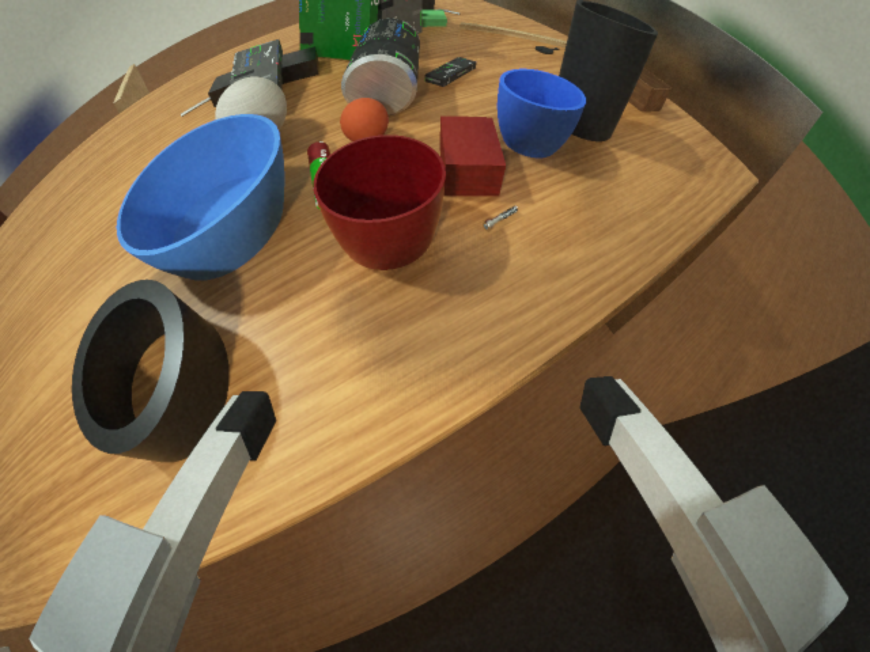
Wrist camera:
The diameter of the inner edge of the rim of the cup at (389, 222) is 7 cm.
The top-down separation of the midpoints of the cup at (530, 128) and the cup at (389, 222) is 16 cm.
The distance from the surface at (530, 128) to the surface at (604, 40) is 10 cm.
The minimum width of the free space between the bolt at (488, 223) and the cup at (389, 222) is 3 cm.
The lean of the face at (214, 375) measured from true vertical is 0°.
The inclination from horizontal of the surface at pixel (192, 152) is 78°.
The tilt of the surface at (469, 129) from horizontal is 0°.
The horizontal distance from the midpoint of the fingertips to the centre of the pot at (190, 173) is 22 cm.
